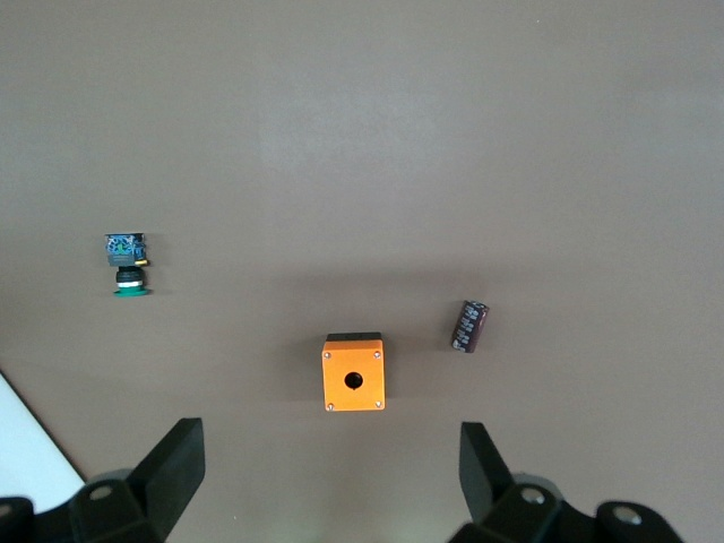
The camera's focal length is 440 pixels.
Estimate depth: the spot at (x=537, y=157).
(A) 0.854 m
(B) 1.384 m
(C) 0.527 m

(C) 0.527 m

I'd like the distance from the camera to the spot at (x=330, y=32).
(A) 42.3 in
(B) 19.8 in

(B) 19.8 in

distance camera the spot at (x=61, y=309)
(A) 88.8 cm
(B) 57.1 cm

(B) 57.1 cm

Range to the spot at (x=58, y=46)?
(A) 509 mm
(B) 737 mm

(A) 509 mm

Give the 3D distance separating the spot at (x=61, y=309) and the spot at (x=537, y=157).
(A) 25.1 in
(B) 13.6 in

(A) 25.1 in

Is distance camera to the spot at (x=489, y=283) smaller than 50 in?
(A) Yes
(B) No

(A) Yes

